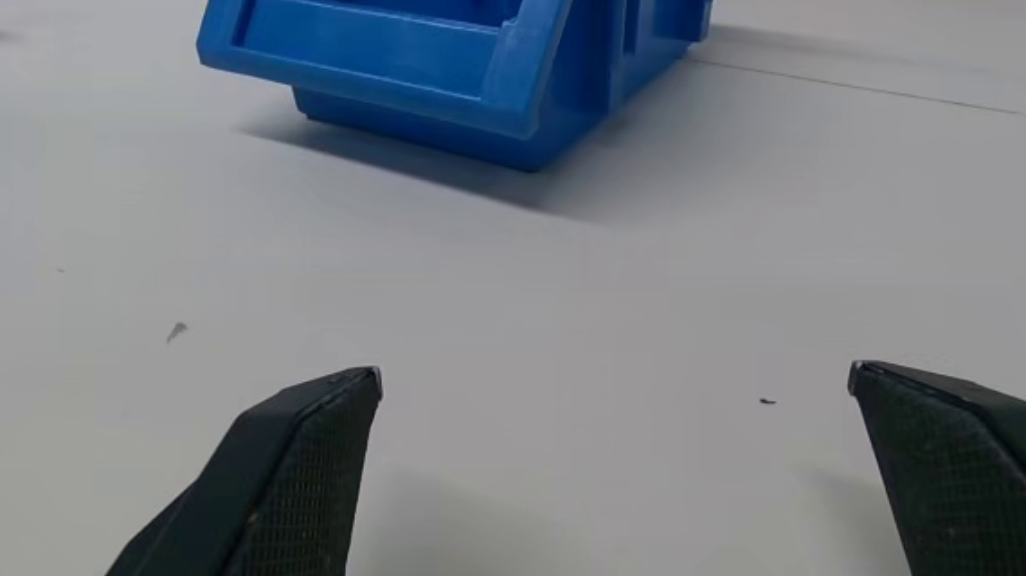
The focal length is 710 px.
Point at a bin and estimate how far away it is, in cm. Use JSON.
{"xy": [548, 18], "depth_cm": 18.0}
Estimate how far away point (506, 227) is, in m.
0.197
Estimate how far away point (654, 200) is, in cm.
20.7
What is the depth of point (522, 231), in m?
0.196
